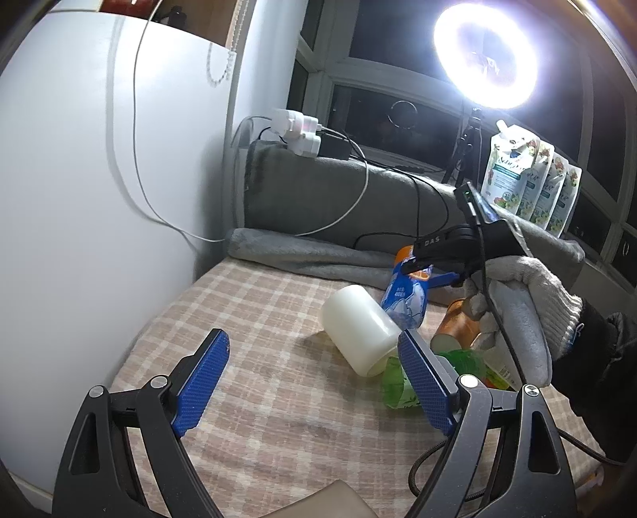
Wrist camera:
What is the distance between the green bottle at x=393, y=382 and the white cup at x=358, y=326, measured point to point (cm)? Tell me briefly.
Straight line: 7.4cm.

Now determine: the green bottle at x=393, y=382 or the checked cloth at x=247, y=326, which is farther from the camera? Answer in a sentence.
That would be the checked cloth.

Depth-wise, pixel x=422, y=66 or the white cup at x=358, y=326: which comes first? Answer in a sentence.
The white cup at x=358, y=326 sits closer.

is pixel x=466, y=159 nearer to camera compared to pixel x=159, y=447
No

